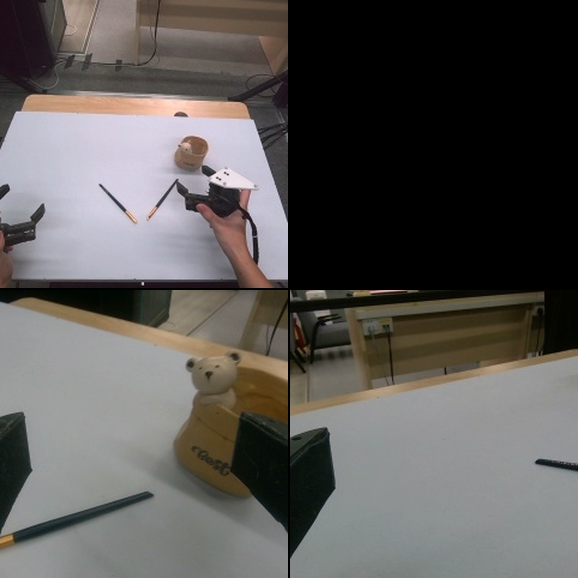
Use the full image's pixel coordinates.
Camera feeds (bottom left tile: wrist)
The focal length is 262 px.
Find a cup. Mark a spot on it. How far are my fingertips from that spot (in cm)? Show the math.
Where the fingertips would meet: at (133, 449), depth ≈ 11.2 cm
Cup: at (205, 446), depth ≈ 19.2 cm
Ahead = object depth - fingertip depth = 19.2 - 11.2 = 8.0 cm
Right of the fingertips ≈ 6.0 cm
Down from the fingertips ≈ 0.3 cm
Straight-line distance = √(ahead² + right² + down²) = √(8.0² + 6.0² + 0.3²) = 10.0 cm
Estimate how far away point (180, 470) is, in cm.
22.9
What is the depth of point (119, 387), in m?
0.32
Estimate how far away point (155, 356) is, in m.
0.37
